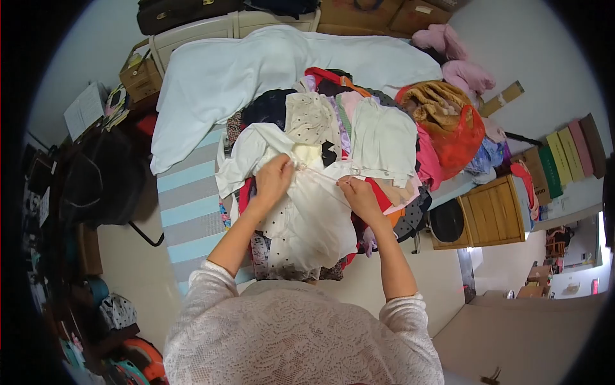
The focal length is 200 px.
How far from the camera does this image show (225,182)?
0.688 meters

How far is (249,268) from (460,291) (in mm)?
2056

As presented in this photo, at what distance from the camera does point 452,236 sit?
42.01 inches

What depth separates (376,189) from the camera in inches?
28.10

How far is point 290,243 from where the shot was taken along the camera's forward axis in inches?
24.48

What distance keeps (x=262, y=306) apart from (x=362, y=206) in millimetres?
269

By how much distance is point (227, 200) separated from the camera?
0.712 m

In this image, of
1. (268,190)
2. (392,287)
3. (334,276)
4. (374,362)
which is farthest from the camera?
(334,276)

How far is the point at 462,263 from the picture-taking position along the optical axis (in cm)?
160.9

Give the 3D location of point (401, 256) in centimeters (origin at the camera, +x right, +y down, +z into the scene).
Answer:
(17.1, 11.1, 36.7)

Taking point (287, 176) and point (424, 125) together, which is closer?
point (287, 176)

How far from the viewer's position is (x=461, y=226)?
1.085 meters

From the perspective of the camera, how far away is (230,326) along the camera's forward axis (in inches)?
8.05

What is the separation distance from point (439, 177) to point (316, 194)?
641 millimetres

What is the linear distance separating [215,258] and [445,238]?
1.264 m

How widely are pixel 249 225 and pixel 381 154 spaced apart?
0.497 metres

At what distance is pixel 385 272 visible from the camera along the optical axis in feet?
1.259

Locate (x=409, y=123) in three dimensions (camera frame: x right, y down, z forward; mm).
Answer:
(344, -301, 645)

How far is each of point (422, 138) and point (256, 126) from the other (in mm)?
637

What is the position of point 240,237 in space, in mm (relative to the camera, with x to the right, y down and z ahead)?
(-161, 72, 382)

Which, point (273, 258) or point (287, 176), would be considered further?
point (273, 258)

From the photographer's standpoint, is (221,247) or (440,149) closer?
(221,247)

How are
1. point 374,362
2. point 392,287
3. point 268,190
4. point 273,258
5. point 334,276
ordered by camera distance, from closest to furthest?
point 374,362, point 392,287, point 268,190, point 273,258, point 334,276
